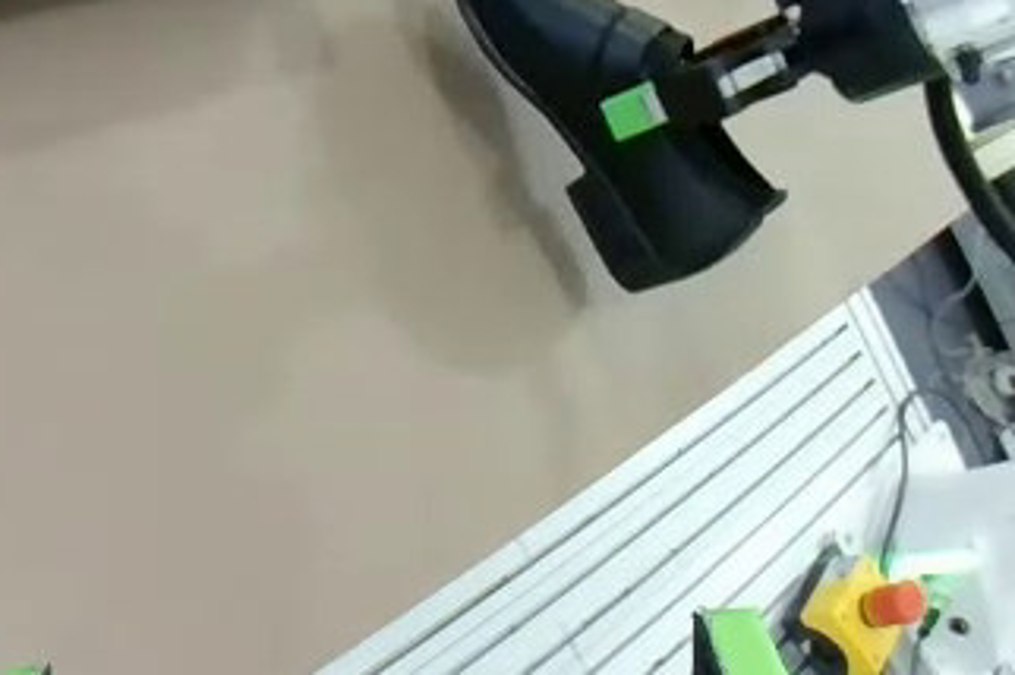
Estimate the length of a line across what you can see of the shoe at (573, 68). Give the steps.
Real span ≈ 8.3 cm
Opposite edges: (526, 97), (656, 19)
Span in the image = √((656 − 526)² + (97 − 19)²) = 152 px
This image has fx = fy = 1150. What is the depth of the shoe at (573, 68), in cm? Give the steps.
Depth = focal length × real span ÷ span in the image = 1150 × 8.3 ÷ 152 = 62.8 cm
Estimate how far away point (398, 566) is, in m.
0.560
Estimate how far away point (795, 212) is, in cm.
81.9
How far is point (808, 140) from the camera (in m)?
0.859
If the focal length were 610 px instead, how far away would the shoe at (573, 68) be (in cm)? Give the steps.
Depth = focal length × real span ÷ span in the image = 610 × 8.3 ÷ 152 = 33.3 cm
